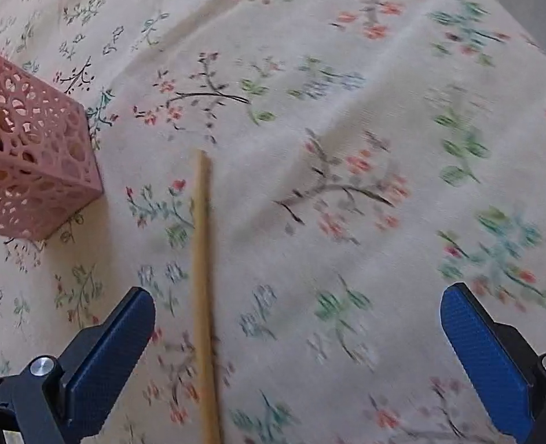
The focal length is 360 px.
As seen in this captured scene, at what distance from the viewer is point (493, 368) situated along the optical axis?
72 millimetres

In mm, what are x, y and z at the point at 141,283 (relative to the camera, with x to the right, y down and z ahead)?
(-69, 33, 176)

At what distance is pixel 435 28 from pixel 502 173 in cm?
8.0

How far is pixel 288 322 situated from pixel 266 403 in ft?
0.134

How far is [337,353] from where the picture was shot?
0.145 metres

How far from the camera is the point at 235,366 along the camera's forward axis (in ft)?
0.513

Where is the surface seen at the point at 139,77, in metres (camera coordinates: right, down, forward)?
(-0.083, -0.086, 0.194)

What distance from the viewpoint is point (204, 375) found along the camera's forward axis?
0.522 feet

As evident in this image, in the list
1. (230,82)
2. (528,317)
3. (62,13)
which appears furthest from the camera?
(62,13)

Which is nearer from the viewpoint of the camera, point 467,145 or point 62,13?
point 467,145

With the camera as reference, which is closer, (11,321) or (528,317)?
(528,317)

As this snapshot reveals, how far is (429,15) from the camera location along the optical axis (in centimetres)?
14.8

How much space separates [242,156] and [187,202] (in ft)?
0.116

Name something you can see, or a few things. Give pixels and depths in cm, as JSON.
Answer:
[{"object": "basket", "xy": [10, 150], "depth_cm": 12.8}]

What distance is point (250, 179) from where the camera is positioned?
0.543 feet

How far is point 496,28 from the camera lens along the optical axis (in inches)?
5.37

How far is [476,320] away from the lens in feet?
0.279

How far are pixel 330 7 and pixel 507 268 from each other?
0.157 metres
